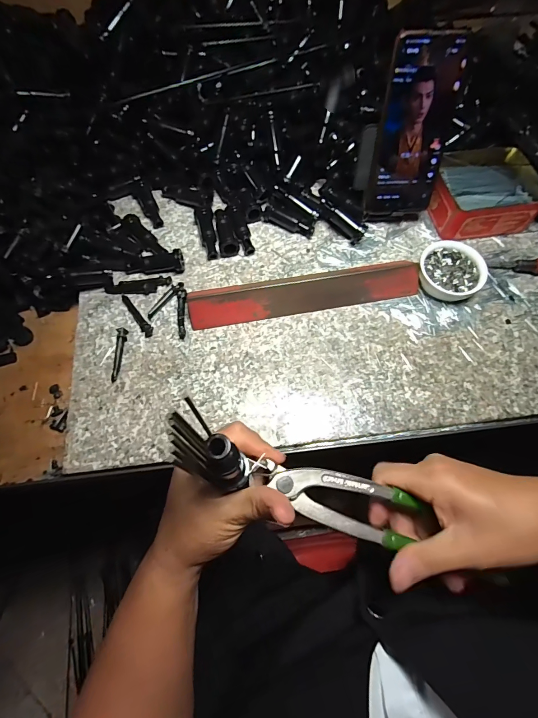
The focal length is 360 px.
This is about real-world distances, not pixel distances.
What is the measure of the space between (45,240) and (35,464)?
244mm

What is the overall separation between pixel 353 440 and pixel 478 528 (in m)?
0.137

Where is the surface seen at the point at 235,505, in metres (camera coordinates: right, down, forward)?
(-0.022, 0.094, 0.230)

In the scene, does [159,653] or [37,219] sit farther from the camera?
[37,219]

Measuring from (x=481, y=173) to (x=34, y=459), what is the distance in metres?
0.635

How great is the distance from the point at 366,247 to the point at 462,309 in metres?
0.134

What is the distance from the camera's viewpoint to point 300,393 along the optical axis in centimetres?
36.6

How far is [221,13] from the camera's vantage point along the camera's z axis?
0.447 m

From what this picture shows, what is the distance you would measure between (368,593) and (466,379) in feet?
0.754

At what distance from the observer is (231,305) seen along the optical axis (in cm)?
38.8

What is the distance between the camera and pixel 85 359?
0.376m

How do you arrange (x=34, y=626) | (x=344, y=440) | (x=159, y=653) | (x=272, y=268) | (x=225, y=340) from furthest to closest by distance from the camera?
(x=34, y=626) > (x=272, y=268) > (x=225, y=340) > (x=344, y=440) > (x=159, y=653)

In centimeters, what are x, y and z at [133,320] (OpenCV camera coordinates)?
(-14.9, -4.2, 39.6)

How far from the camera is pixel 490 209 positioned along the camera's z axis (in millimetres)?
445

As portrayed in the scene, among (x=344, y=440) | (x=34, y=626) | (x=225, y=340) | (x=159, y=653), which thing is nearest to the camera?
(x=159, y=653)

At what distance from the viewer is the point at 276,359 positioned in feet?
1.250

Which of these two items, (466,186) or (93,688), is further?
(466,186)

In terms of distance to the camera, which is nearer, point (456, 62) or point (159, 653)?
point (159, 653)

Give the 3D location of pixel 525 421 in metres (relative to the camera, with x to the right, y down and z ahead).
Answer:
(0.265, 0.065, 0.370)

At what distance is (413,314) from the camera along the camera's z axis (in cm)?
40.8

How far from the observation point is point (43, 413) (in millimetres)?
377

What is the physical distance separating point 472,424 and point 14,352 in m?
0.503

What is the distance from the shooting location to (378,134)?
39.3 centimetres
